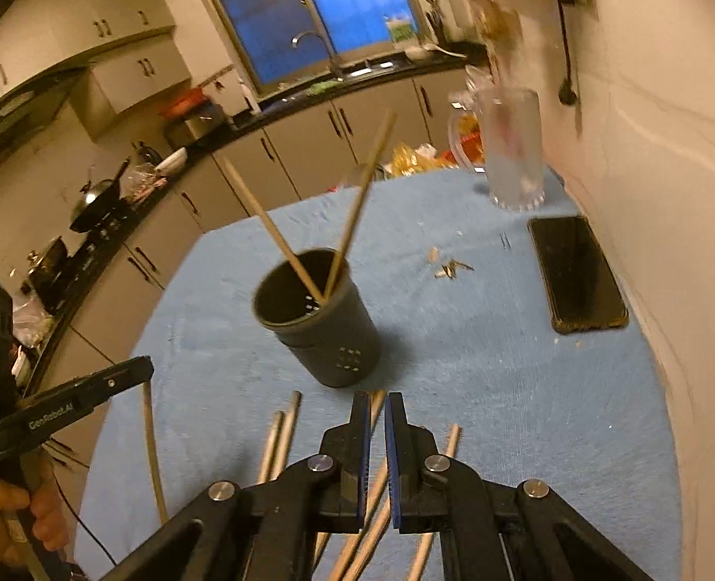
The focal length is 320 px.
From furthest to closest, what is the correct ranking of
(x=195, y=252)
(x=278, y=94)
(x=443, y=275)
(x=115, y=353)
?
(x=278, y=94), (x=115, y=353), (x=195, y=252), (x=443, y=275)

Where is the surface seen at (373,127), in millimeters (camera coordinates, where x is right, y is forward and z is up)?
(61, 1303, 736)

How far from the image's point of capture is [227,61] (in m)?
1.51

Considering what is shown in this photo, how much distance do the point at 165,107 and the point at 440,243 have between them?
223.6cm

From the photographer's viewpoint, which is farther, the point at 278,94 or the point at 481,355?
the point at 278,94

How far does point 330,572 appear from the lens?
0.16 m

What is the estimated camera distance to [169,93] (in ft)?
5.12

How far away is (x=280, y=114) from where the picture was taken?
1295 millimetres

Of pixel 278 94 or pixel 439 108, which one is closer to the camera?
pixel 439 108

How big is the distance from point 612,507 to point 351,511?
210mm

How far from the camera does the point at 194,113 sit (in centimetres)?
128.7

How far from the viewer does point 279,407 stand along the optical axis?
11.15 inches

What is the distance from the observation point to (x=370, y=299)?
1.119 feet

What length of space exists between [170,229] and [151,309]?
0.36 m

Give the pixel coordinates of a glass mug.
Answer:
(512, 153)

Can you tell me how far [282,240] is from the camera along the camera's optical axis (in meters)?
0.26

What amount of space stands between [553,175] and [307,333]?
42.9 cm

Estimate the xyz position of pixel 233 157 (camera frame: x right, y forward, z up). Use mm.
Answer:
(-646, 1473, 697)

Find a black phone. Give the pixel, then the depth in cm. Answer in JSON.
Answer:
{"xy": [576, 273], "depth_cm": 26.0}
